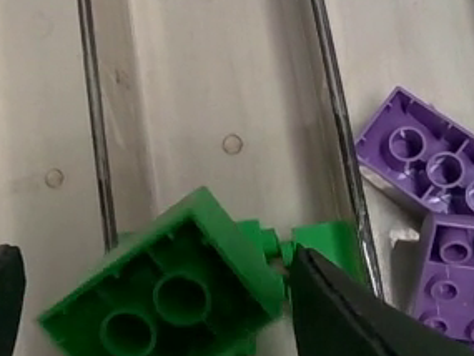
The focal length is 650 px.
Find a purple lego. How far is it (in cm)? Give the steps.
Location: (413, 148)
Edge pixels: (424, 208), (471, 136)
Size in pixels = sqrt((471 - 424)^2 + (208 - 136)^2) = 86 px
True size ≈ 3.1 cm
Distance = focal length * true size / size in pixels = 650 * 3.1 / 86 = 23.4 cm
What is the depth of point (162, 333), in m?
0.167
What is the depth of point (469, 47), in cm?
26.2
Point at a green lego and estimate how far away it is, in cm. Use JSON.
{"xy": [185, 293], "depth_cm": 16.5}
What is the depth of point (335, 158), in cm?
25.2
